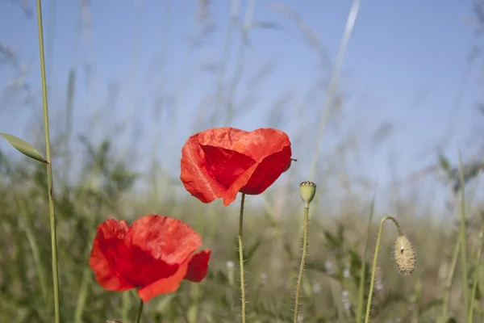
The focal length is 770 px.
What distance separates the red poppy flower seen at [147, 256] from the camera? [inches] No need to be exact. Just the number. Answer: 15
What distance separates the blade of grass seen at [462, 236] from the camera? [inches] No need to be exact. Just the number. Answer: 17
What distance separates point [248, 154] from the camera? [inches] No need to be exact. Just the number. Answer: 16
